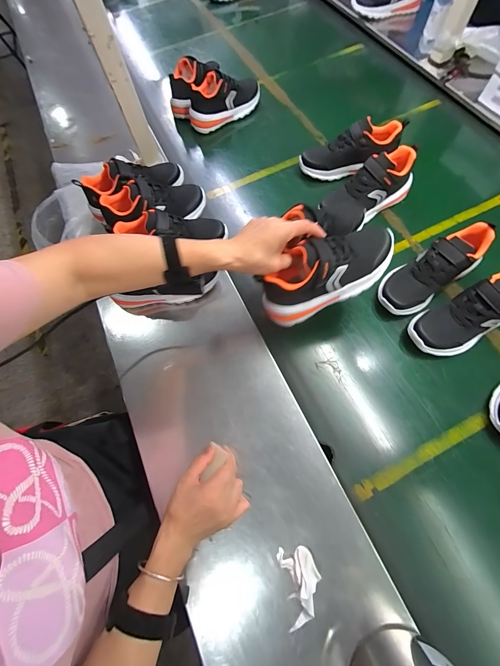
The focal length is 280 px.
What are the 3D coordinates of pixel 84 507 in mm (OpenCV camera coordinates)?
(-239, 252, 409)

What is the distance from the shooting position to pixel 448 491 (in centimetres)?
44.4

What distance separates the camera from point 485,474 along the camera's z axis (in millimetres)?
450

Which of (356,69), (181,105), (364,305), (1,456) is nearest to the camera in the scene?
(1,456)

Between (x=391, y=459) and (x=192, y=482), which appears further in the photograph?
(x=391, y=459)

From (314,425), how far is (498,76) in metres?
0.950

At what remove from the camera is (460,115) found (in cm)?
79.7

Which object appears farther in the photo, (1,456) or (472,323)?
(472,323)

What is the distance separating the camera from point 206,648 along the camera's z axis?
0.376 m

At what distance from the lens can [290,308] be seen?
0.448 meters

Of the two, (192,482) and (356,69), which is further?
(356,69)

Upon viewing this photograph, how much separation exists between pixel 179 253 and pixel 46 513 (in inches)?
12.65

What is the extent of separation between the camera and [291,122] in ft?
2.599

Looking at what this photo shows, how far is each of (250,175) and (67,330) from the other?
117.5cm

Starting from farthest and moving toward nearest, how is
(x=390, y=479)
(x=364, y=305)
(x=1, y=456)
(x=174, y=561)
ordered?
(x=364, y=305), (x=390, y=479), (x=174, y=561), (x=1, y=456)

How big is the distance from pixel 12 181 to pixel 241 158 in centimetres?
189.0

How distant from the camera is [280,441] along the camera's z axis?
455mm

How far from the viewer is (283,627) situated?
37.3cm

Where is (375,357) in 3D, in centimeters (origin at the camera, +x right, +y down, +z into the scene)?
(23.6, 4.5, 53.2)

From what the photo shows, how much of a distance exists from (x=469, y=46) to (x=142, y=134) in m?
0.944

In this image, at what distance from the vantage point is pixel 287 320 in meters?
0.458

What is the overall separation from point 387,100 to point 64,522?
146.7 centimetres

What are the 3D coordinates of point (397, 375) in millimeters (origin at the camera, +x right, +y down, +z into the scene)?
(267, 77, 513)
